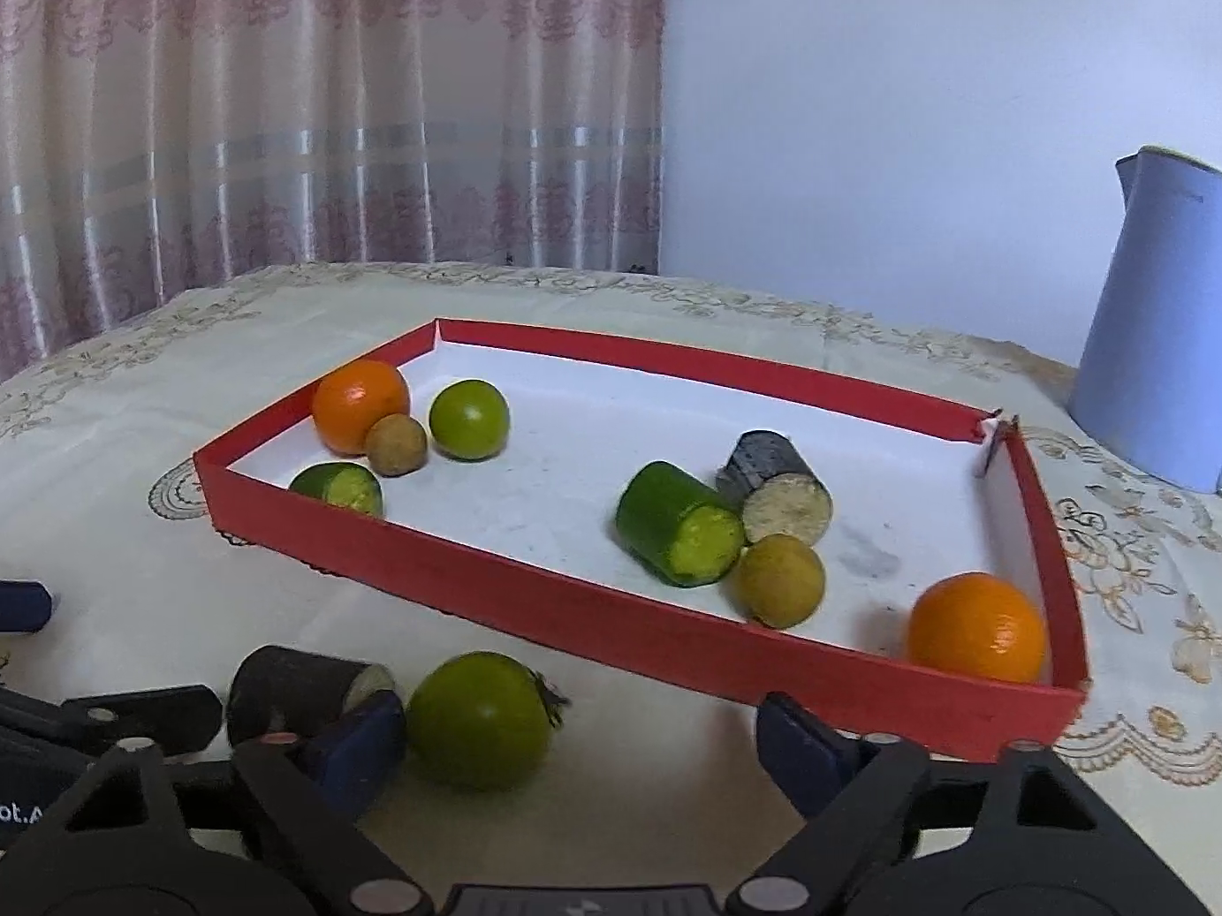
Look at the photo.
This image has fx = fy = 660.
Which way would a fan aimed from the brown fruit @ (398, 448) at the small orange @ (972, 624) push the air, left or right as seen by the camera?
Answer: right
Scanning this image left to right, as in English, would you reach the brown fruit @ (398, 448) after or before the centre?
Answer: before
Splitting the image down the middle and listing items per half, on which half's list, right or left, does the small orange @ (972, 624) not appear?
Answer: left
